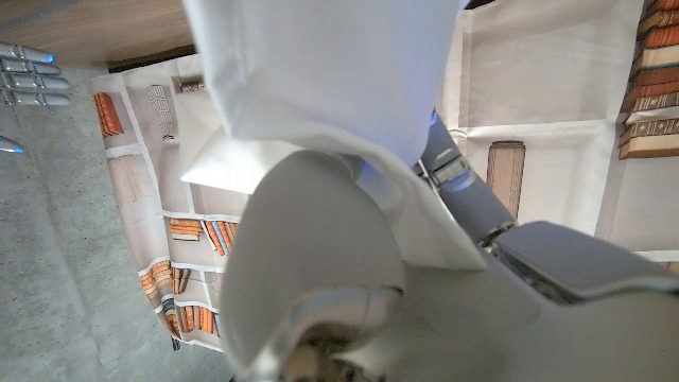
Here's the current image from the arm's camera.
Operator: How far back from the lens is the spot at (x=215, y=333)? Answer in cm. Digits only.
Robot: 79.8
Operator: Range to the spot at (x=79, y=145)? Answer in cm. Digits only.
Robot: 75.0
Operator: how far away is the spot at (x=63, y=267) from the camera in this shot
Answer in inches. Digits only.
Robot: 28.9
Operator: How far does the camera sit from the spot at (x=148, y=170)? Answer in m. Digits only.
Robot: 0.728
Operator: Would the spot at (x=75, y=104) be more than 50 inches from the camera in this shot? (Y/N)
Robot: N
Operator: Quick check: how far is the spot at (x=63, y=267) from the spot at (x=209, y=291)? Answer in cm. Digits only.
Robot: 45.4
